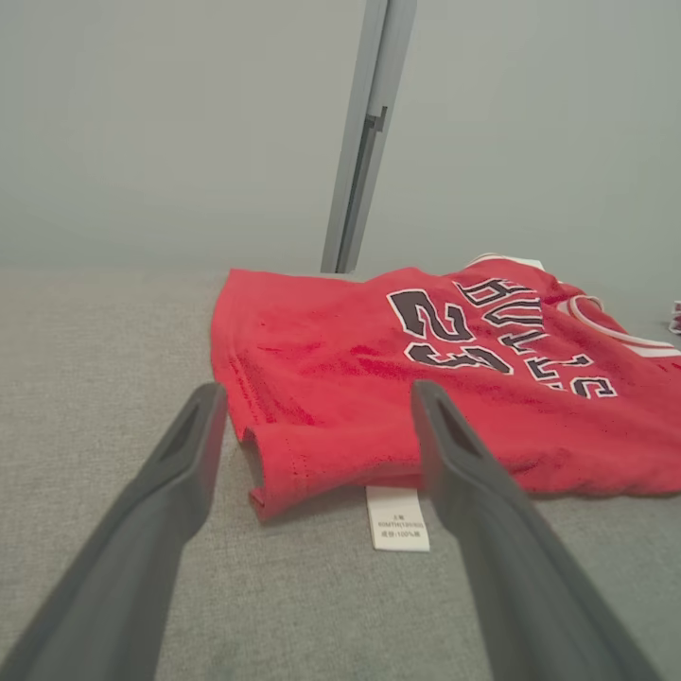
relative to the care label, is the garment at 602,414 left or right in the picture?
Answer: right
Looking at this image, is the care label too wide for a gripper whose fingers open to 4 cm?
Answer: No
